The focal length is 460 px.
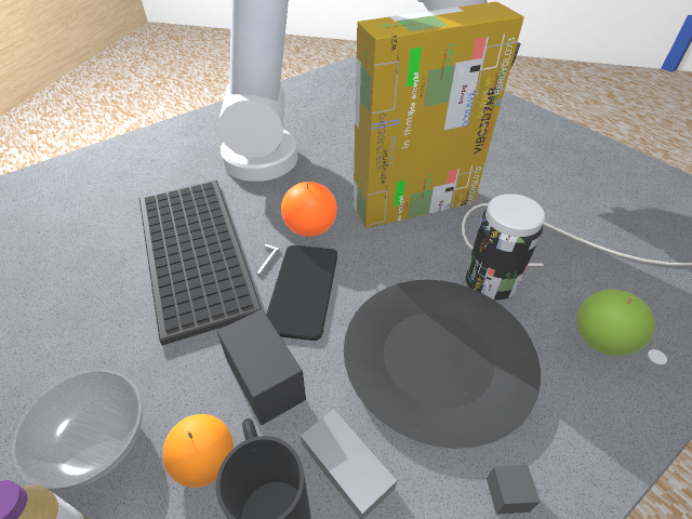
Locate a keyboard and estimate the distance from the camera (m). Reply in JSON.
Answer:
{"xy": [195, 263], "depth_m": 0.634}

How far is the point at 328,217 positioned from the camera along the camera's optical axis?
0.658 meters

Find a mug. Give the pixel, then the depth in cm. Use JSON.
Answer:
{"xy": [262, 479], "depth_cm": 43.6}

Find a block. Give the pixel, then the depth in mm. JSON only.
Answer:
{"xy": [348, 464], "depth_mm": 443}

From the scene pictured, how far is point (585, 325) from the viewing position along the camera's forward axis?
0.540m

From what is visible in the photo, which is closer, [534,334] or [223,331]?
[223,331]

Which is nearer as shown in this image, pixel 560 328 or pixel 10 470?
pixel 10 470

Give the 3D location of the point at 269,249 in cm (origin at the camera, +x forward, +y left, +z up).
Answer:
(67.4, 11.4, 1.5)

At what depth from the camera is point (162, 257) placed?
25.25 inches

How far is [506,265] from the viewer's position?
0.560 metres

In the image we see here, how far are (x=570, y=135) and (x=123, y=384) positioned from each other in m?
0.870

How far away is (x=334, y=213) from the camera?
67.0 cm

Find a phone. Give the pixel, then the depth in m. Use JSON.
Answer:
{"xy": [303, 292], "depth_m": 0.611}

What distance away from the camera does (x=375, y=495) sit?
0.424 metres

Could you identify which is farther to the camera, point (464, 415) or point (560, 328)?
point (560, 328)

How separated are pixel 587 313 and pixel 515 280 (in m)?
0.087

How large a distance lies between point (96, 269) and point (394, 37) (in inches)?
20.04

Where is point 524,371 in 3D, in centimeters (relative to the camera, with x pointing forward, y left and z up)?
(52.8, -20.2, -12.7)

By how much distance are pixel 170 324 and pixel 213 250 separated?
134 mm

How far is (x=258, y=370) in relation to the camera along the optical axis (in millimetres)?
466

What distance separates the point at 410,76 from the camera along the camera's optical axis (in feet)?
1.814
